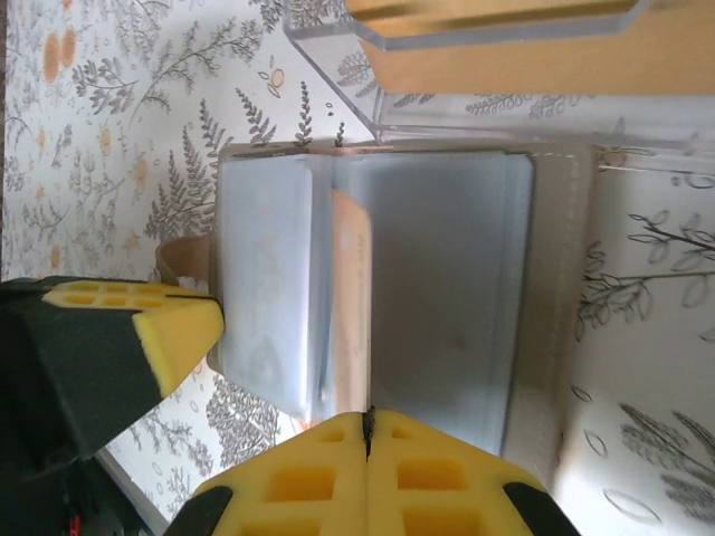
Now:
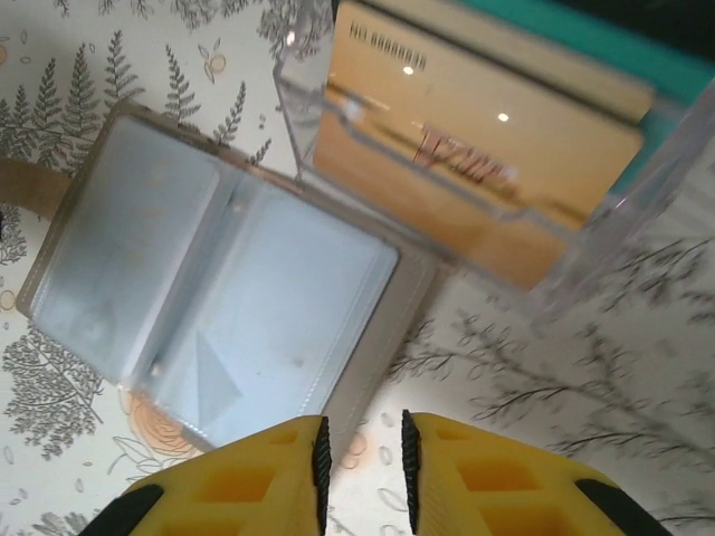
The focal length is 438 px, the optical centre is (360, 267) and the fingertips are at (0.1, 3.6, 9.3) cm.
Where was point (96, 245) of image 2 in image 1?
[241, 289]
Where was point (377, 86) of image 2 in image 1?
out of view
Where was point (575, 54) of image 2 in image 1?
out of view
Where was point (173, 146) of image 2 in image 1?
[267, 165]
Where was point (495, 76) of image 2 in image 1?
out of view
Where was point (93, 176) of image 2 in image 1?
[221, 231]
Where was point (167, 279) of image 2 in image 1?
[304, 297]
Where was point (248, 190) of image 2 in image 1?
[344, 171]
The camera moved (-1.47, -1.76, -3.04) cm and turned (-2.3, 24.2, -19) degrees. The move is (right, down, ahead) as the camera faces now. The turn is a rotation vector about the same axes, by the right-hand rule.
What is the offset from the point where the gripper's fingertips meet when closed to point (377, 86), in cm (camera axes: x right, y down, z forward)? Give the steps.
Same point in image 1: out of view, so can't triangulate
Depth ≈ 12.6 cm
Right of the camera = (x − centre x) × depth / focal length = (377 − 360) × 12.6 / 438 = 0.5 cm
Down from the camera = (y − centre y) × depth / focal length = (86 − 267) × 12.6 / 438 = -5.2 cm
From the fingertips = (right, down, depth) − fingertips = (0.5, -5.2, 12.6) − (0.1, 3.6, 9.3) = (0.4, -8.8, 3.3) cm
Would closing now pinch that exact spot? no
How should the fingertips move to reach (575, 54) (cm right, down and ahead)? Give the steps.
Same point in image 1: out of view, so can't triangulate
Depth ≈ 9.9 cm
Right of the camera = (x − centre x) × depth / focal length = (575 − 360) × 9.9 / 438 = 4.9 cm
Down from the camera = (y − centre y) × depth / focal length = (54 − 267) × 9.9 / 438 = -4.8 cm
From the fingertips = (right, down, depth) − fingertips = (4.9, -4.8, 9.9) − (0.1, 3.6, 9.3) = (4.8, -8.4, 0.6) cm
Would closing now pinch that exact spot? no
